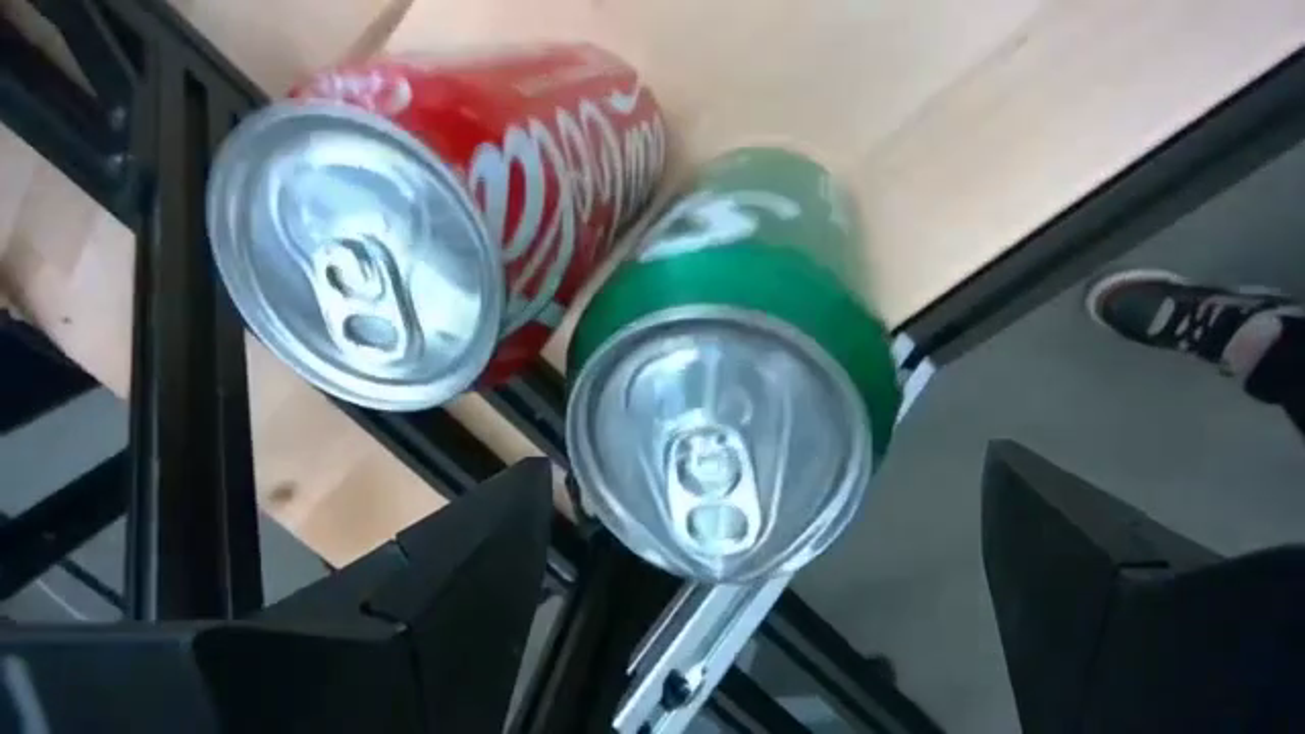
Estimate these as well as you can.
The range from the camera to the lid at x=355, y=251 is 4.2 inches.
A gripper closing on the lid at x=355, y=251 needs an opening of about 2.1 inches.
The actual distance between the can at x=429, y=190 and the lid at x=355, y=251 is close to 0.7 inches.
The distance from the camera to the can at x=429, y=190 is 4.0 inches.
